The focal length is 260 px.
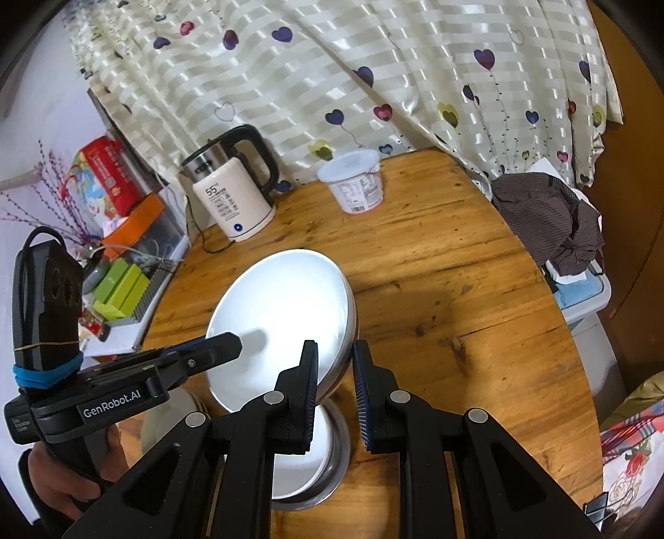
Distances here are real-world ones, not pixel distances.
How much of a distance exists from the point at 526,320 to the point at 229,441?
28.4 centimetres

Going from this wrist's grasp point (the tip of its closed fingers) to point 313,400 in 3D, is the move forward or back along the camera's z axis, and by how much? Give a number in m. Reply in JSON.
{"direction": "back", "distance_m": 0.048}

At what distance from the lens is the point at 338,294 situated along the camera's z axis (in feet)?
0.485

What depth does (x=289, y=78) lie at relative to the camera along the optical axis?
1.560 ft

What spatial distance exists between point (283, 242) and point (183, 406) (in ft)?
1.143

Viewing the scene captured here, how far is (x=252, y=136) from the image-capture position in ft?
1.515

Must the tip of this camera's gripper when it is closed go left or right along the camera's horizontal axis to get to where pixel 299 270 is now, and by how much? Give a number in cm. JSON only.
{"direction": "left", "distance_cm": 2.3}

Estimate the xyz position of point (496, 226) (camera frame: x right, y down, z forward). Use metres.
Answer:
(0.241, -0.080, 0.309)

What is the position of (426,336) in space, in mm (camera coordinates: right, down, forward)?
(103, 59, 257)

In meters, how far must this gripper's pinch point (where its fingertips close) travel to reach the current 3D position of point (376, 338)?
0.163

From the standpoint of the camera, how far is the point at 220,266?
0.538 meters

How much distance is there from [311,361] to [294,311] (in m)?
0.082

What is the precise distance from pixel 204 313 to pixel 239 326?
322mm

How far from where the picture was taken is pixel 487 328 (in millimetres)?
231

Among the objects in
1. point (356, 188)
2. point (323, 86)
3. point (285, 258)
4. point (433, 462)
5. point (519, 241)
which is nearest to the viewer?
point (433, 462)

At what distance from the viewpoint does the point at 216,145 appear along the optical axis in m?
0.452

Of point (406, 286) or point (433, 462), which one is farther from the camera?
point (406, 286)

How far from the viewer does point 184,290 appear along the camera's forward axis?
547mm

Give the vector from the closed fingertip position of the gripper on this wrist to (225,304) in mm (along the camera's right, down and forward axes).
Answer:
(-81, -19, 51)

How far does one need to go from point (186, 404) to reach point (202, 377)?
0.223 ft

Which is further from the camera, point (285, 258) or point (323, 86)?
point (323, 86)

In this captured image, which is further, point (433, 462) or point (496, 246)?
point (496, 246)

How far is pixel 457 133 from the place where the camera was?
53.8 centimetres

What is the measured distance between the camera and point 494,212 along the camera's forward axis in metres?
0.329

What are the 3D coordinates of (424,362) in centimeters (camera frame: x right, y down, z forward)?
(9.5, 8.3, 23.9)

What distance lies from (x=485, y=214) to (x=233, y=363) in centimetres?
38.8

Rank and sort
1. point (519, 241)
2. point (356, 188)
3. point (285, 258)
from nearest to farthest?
point (285, 258) → point (519, 241) → point (356, 188)
